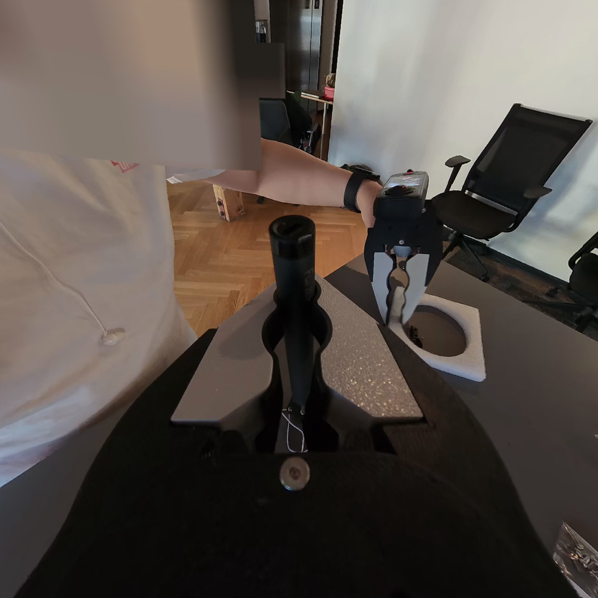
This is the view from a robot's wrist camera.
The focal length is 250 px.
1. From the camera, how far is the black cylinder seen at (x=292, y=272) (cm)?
9.9
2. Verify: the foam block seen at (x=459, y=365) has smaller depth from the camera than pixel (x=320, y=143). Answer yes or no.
Yes.
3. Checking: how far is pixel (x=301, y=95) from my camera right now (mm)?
2675
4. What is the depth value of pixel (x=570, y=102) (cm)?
148.8
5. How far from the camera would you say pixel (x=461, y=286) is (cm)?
41.5
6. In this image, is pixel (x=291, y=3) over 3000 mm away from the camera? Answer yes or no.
Yes.
